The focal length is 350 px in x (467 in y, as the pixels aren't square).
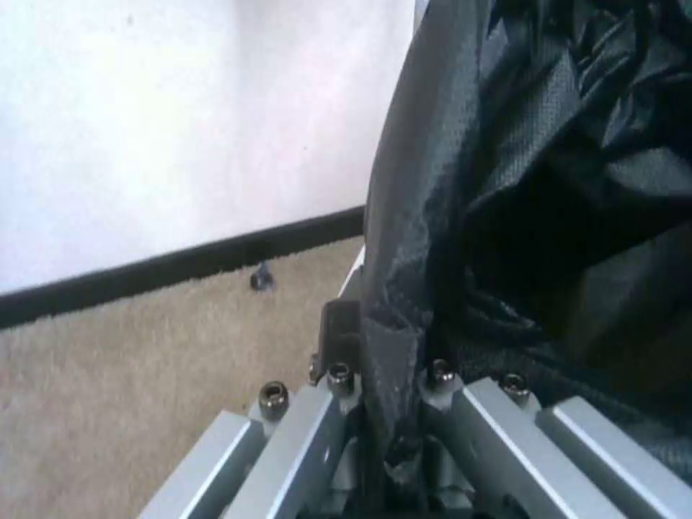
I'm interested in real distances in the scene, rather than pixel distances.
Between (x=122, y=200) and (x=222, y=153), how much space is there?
0.147 meters

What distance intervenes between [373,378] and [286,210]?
52.9cm

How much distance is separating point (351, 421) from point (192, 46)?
0.417 metres

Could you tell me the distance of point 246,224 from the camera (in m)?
0.595

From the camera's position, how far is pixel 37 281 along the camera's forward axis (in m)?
0.522

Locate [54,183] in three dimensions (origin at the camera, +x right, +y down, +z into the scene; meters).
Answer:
(-0.369, -0.076, 0.444)

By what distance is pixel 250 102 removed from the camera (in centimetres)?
47.0

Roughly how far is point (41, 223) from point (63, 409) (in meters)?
0.196

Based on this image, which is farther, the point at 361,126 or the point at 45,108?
the point at 361,126

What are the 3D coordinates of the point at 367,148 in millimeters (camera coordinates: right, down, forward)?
(38, -142, 583)

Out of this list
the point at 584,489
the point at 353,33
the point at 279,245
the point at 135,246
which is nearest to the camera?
the point at 584,489

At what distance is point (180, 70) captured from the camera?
0.415 m

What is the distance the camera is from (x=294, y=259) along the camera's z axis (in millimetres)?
654

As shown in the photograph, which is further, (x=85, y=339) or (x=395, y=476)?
(x=85, y=339)

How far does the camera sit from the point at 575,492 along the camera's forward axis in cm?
6.3

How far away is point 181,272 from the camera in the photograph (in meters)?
0.595

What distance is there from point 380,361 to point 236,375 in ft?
1.596

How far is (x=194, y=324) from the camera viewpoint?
572 millimetres

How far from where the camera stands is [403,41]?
49.0cm

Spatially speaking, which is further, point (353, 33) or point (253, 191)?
point (253, 191)

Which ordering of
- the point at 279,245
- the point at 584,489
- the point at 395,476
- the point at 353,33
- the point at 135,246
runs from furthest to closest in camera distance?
the point at 279,245 > the point at 135,246 > the point at 353,33 > the point at 395,476 > the point at 584,489

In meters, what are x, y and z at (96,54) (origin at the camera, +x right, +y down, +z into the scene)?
(-0.268, -0.169, 0.376)

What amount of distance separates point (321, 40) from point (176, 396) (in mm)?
426
